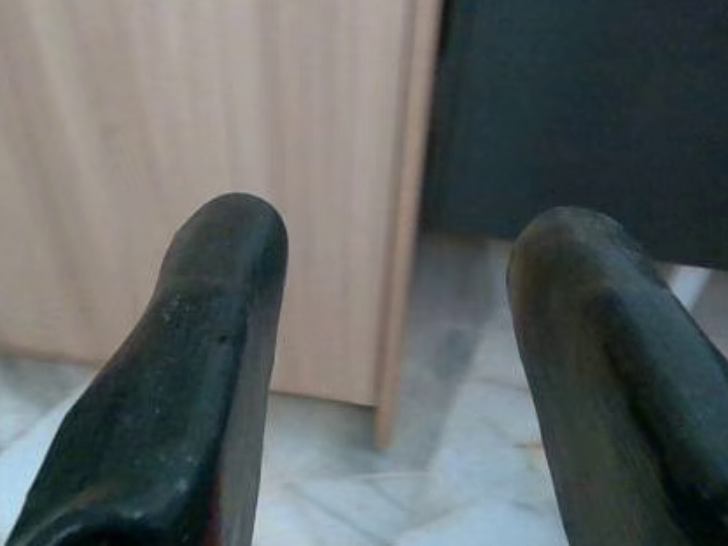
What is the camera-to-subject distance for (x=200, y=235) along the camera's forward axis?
9.4 centimetres

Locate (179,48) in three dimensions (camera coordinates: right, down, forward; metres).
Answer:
(-0.137, -0.167, 0.514)

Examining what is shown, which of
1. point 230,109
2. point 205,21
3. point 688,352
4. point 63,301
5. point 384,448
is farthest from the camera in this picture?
point 384,448

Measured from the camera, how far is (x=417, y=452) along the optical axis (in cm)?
89.4

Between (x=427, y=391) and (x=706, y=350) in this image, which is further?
(x=427, y=391)

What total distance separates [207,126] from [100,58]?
9.5 cm

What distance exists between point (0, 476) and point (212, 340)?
0.907 meters

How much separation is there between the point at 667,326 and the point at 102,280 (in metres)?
0.724

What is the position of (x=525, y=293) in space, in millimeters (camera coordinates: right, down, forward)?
(23, 3, 103)

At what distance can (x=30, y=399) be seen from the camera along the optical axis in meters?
0.907

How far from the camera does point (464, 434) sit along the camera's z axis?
3.001 ft

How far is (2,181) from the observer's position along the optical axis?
645 millimetres

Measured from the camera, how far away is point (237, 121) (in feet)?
1.824

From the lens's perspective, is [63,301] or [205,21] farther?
[63,301]

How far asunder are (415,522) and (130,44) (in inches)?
23.63

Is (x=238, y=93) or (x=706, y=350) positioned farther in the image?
(x=238, y=93)

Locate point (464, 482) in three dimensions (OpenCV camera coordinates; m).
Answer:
(0.119, 0.247, 0.872)

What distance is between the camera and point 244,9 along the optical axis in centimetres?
48.4

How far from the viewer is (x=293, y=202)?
2.005ft

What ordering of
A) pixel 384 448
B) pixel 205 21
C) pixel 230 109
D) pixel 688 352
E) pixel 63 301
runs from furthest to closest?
pixel 384 448 > pixel 63 301 > pixel 230 109 > pixel 205 21 > pixel 688 352

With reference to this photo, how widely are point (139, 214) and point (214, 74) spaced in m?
0.183

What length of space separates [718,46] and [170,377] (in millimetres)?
691

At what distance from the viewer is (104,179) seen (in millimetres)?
624
